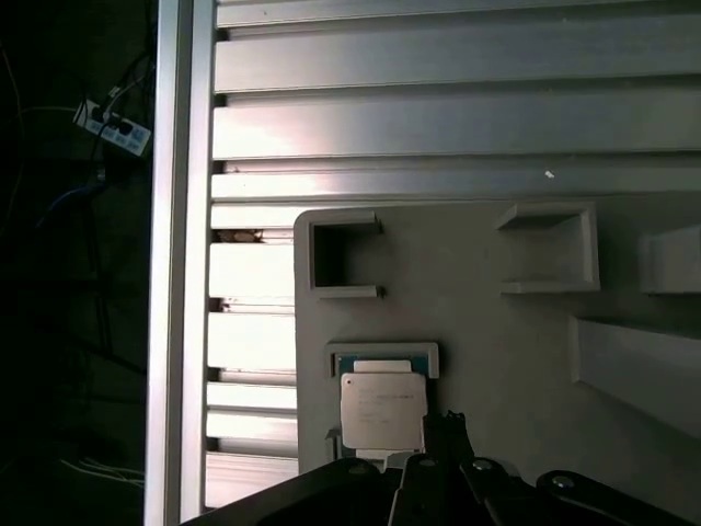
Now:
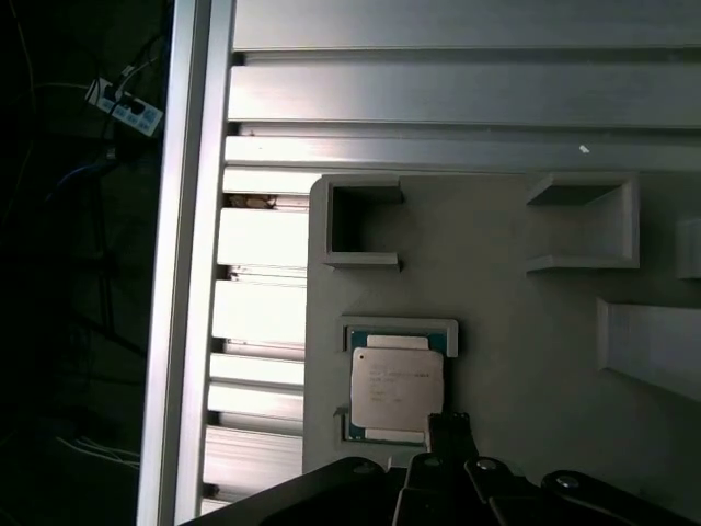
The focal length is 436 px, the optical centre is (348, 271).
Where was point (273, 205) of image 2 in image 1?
[259, 237]
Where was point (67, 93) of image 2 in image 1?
[55, 117]
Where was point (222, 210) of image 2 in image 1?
[212, 246]
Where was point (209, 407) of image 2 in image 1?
[208, 433]
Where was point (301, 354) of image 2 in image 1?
[293, 380]
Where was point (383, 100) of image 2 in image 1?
[359, 135]
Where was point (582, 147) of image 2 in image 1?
[547, 172]
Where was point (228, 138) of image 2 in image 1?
[214, 177]
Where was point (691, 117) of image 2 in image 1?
[646, 142]
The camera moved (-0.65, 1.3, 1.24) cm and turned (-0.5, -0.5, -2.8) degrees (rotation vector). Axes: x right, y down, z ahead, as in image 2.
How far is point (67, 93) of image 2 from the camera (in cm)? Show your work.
Match in image 1: (55, 117)
Lens distortion: small
Without the rotation = (55, 117) rotated by (0.5, 0.5, 2.8) degrees = (67, 100)
Shift in y = 100 − 93 = 7 px, too small to triangulate
Estimated depth ≈ 118.0 cm
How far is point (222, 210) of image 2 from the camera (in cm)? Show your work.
Match in image 1: (212, 246)
Lens distortion: small
Without the rotation = (212, 246) rotated by (0.5, 0.5, 2.8) degrees = (218, 236)
Shift in y = 236 − 210 = 26 px
Pixels from centre = 236 − 271 = -35 px
Depth = (focal length × move down − pixels from centre × move ahead) ÷ shift = (436 × 1.3 − (-35) × 1.24) ÷ 26 = (566.8 − (-43.4)) ÷ 26 = 610.2 ÷ 26 = 23.5 cm
